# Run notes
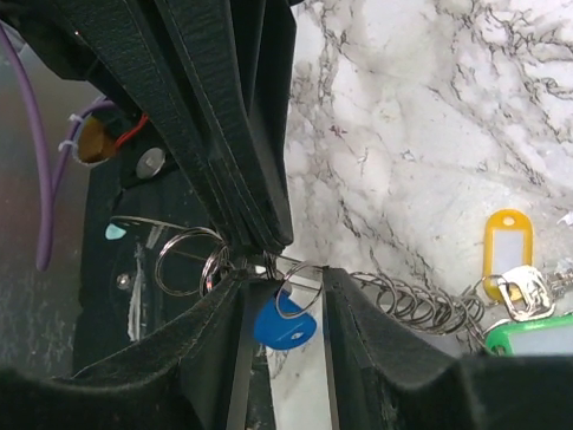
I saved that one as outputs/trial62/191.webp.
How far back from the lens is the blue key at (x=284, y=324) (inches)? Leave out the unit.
6.1
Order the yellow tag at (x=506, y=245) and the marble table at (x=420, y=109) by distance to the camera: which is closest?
yellow tag
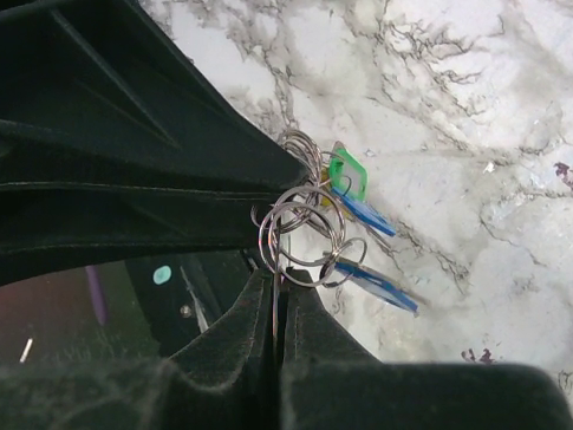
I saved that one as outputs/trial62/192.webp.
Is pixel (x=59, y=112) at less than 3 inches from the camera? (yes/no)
No
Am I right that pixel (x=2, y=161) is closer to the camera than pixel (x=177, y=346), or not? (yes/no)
Yes
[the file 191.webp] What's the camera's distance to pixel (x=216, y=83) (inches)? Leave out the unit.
4.2
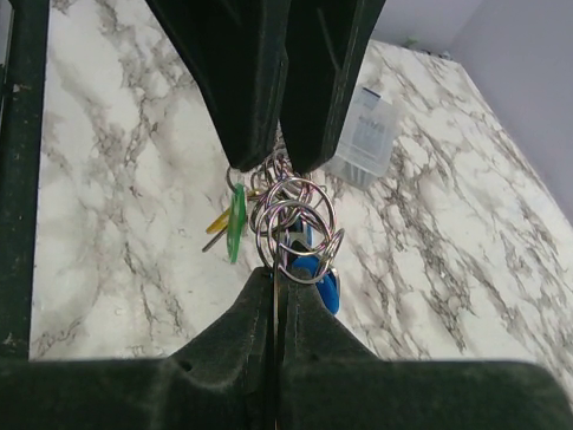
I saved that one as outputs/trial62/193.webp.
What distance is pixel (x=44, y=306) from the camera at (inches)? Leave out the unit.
13.1
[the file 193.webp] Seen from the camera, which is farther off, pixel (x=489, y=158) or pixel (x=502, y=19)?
pixel (x=502, y=19)
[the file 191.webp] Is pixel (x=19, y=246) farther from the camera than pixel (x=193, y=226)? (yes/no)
Yes
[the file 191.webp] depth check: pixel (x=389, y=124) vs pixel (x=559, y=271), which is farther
pixel (x=389, y=124)
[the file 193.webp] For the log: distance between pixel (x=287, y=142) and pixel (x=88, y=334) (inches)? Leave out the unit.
10.1
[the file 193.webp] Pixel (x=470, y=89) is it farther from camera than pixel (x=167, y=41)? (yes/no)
Yes
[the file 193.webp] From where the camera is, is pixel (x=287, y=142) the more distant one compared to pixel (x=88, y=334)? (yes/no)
No
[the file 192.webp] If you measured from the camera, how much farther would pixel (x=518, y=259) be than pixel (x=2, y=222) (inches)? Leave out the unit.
7.0
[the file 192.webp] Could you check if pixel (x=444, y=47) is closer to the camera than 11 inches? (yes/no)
No
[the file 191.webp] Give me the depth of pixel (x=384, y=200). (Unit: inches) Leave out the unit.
10.8
